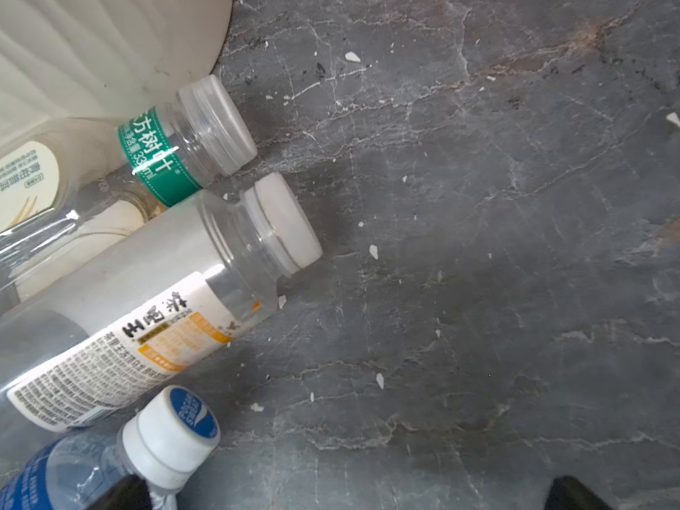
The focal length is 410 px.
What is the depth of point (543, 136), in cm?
19.9
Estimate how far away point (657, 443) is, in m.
0.163
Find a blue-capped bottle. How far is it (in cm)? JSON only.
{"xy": [168, 438], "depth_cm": 14.7}
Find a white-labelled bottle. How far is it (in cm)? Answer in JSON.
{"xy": [177, 290], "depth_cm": 14.8}
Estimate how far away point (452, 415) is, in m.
0.177
